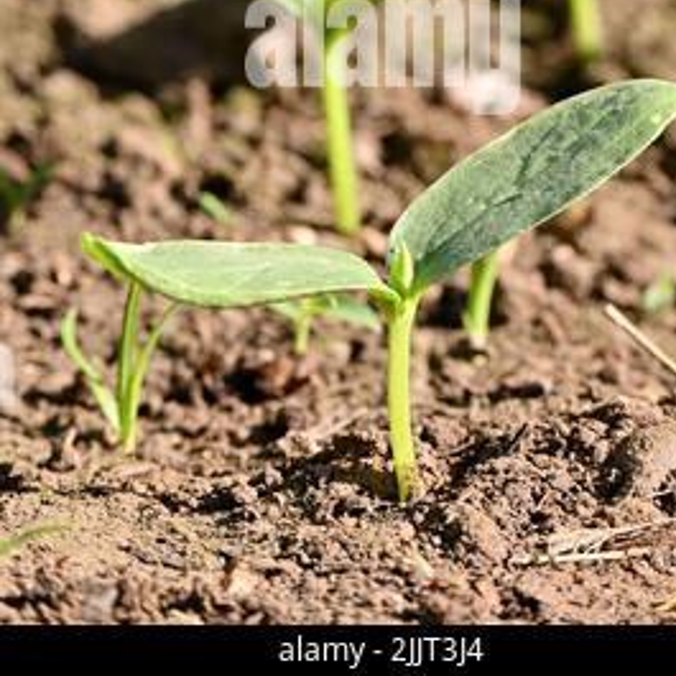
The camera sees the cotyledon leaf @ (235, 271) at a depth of 0.414 m.
